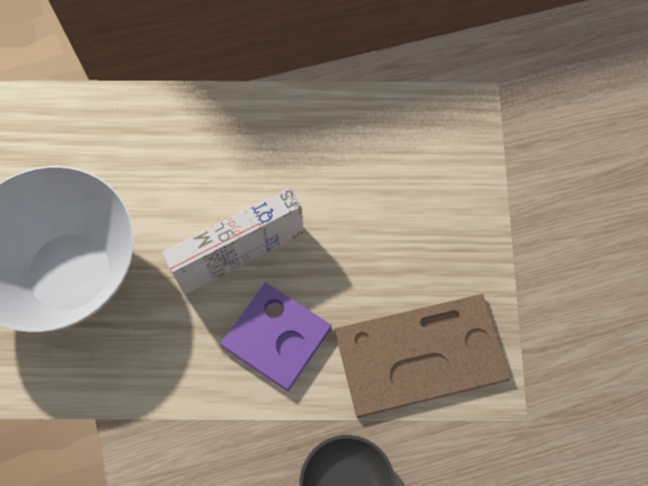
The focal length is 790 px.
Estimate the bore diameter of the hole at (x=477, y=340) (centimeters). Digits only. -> 2.4
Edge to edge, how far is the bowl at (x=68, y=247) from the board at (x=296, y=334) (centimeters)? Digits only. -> 10.4
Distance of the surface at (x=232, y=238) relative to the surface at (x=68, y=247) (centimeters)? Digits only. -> 17.8
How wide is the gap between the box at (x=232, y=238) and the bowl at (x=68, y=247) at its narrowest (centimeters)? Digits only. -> 2.5
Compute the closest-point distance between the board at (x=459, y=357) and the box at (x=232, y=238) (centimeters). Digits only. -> 10.0
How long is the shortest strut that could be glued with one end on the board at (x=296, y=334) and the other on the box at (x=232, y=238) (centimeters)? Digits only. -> 3.0
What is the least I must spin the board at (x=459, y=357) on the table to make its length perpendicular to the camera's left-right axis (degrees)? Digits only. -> 76
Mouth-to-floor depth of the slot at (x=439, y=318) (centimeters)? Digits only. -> 0.6
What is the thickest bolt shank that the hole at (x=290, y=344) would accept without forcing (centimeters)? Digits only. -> 2.8
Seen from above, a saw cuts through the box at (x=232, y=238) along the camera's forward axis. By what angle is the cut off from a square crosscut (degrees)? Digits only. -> 29
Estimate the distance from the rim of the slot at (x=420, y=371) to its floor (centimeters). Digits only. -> 0.4
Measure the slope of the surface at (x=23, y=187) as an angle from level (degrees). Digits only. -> 69
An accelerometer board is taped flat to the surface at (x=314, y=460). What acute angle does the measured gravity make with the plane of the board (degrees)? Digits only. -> 39
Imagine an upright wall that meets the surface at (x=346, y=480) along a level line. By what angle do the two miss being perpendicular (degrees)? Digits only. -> 0
